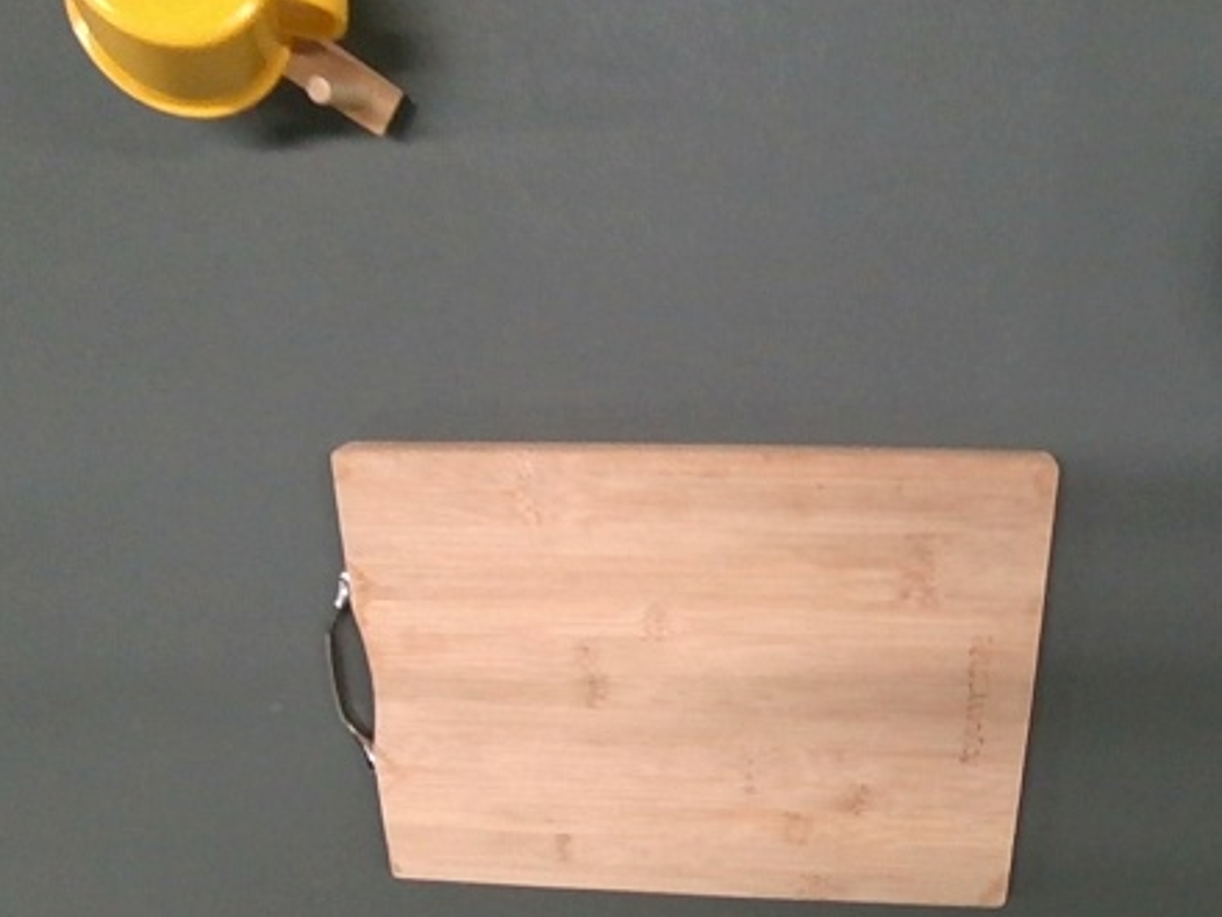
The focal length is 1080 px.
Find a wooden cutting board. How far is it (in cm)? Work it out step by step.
Pixel: (673, 668)
Opposite edges: (371, 665), (1032, 680)
Span in pixels = sqrt((1032 - 371)^2 + (680 - 665)^2) = 661 px
Actual span ≈ 32.4 cm
Depth = focal length * actual span / span in pixels = 1080 * 32.4 / 661 = 52.9 cm
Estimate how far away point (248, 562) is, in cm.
53.5
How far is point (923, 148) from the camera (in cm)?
44.1
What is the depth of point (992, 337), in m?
0.466
